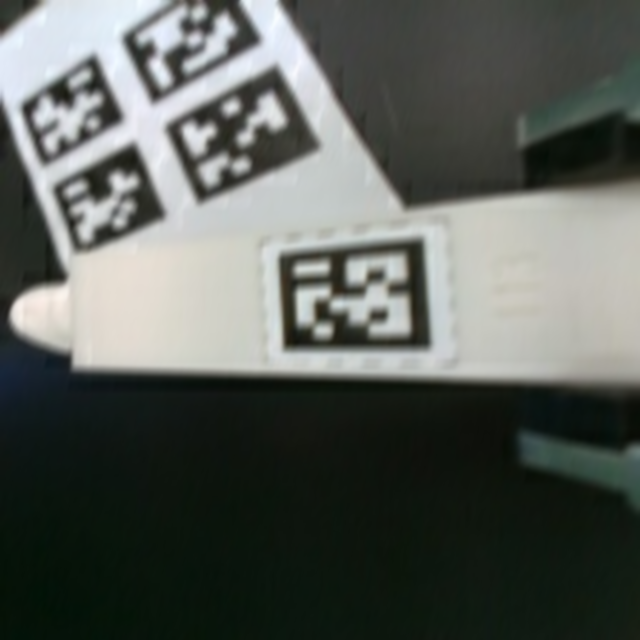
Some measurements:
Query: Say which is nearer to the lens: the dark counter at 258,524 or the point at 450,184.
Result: point at 450,184
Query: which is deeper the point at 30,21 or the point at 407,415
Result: point at 30,21
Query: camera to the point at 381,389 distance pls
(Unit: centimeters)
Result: 19.1
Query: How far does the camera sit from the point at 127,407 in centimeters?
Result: 25.1
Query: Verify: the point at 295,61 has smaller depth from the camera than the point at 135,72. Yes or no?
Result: Yes.
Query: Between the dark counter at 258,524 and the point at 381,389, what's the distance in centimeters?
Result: 7.8
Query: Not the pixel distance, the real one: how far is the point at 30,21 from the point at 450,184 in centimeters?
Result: 22.4
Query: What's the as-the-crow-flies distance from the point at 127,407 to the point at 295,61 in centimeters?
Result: 18.2
